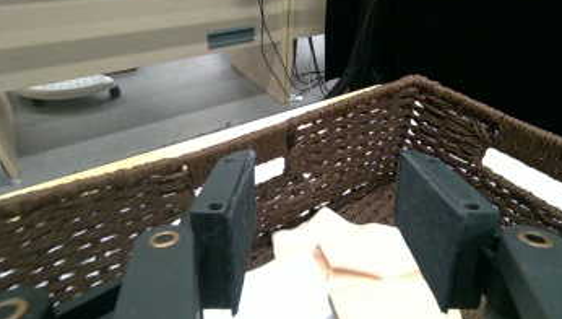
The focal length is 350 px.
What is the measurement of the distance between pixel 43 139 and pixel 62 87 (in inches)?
11.35

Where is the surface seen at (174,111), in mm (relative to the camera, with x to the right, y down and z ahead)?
(-515, -233, 1722)

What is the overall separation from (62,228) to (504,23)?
135.7cm

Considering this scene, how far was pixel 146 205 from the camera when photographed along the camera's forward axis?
23.2cm

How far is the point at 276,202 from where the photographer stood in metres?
0.292

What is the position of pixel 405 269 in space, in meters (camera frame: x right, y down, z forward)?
(0.093, 0.082, 0.262)

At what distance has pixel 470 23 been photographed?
1224 millimetres

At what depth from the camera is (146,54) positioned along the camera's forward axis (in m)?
1.352

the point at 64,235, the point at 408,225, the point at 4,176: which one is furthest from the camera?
the point at 4,176

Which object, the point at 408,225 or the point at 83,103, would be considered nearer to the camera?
the point at 408,225

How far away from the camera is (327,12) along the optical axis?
1.506m

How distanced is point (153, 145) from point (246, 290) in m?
1.346

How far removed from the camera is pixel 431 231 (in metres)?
0.082

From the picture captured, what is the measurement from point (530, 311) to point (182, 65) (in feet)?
7.481

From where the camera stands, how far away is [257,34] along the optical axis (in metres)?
1.546

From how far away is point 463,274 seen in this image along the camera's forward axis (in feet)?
0.239

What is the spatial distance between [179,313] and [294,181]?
9.78 inches

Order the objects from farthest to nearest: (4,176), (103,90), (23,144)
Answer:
(103,90) > (23,144) > (4,176)

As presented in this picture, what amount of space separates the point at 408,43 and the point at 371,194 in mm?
1278

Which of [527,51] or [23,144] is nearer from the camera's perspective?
[527,51]

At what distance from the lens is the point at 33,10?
1.095m

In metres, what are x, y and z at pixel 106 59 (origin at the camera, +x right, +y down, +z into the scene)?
(-0.631, -0.362, 1.283)

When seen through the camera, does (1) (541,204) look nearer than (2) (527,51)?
Yes
